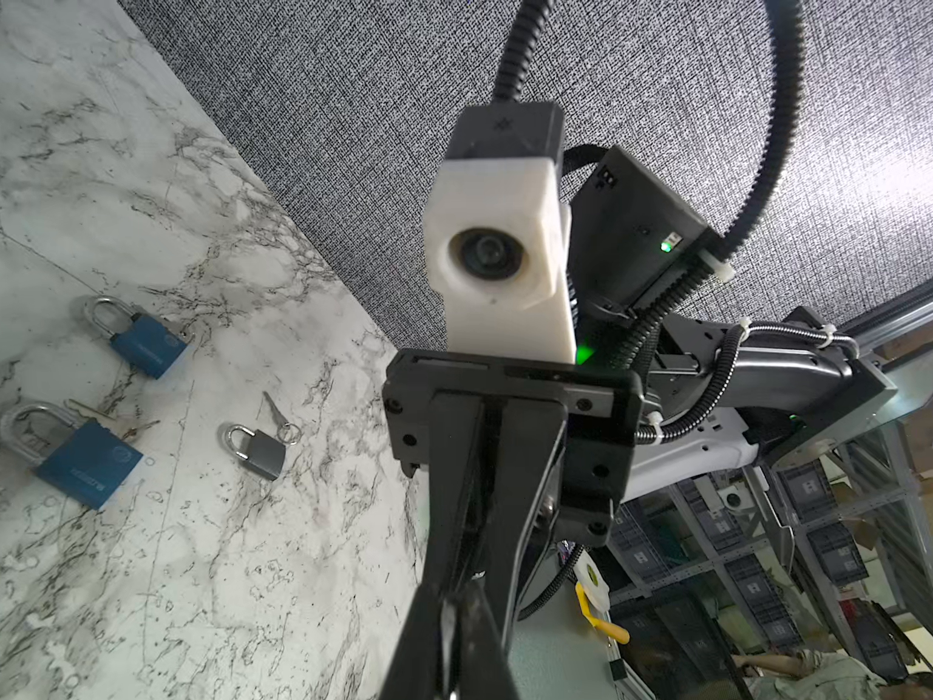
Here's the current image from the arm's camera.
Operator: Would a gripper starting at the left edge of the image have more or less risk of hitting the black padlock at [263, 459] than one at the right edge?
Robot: more
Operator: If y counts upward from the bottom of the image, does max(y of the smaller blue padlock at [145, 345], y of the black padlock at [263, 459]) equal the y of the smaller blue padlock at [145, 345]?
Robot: yes
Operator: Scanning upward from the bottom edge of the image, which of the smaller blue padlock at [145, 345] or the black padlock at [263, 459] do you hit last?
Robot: the smaller blue padlock
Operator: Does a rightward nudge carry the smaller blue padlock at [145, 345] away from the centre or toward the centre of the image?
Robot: toward the centre
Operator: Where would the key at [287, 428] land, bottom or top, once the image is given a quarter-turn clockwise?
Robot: top
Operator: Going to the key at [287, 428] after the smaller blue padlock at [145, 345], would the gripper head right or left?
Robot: right
